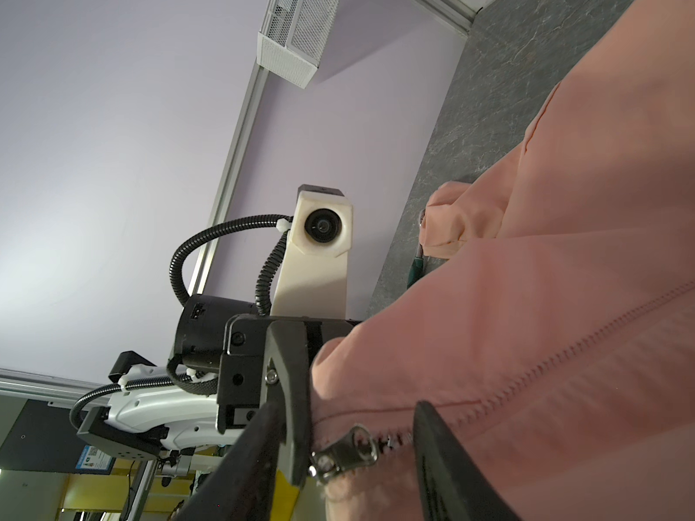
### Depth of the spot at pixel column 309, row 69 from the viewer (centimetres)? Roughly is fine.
50

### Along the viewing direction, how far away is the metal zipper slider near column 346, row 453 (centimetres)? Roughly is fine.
10

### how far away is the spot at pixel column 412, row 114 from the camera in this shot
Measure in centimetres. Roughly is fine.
69

